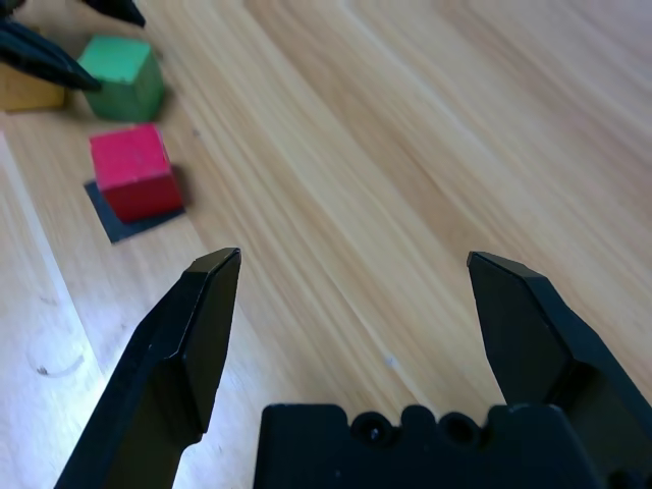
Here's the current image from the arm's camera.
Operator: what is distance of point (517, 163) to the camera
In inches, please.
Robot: about 11.7 inches
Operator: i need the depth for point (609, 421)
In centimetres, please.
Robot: about 7.2 centimetres
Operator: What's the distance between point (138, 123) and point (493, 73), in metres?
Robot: about 0.293 metres
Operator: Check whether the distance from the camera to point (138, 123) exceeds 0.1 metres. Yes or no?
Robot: yes
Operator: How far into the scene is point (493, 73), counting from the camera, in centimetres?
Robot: about 34.4 centimetres
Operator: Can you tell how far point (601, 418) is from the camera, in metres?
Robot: about 0.074 metres
